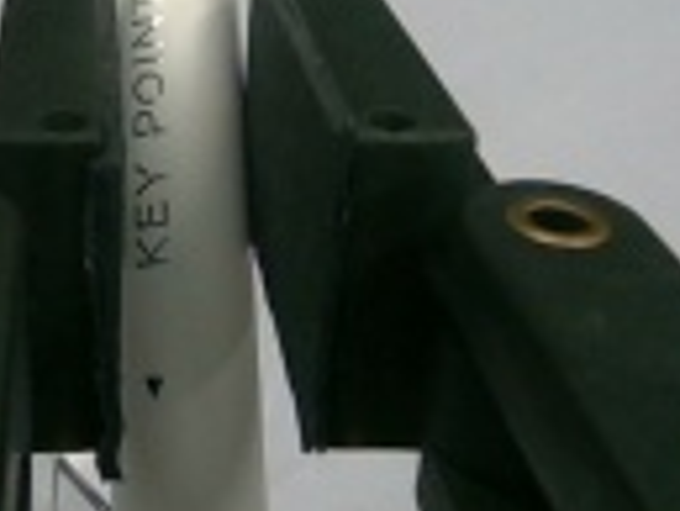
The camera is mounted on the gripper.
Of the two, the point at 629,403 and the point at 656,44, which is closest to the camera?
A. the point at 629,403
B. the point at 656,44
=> A
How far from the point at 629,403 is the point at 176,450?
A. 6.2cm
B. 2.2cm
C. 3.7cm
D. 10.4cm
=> C
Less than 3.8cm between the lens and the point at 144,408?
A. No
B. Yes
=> A
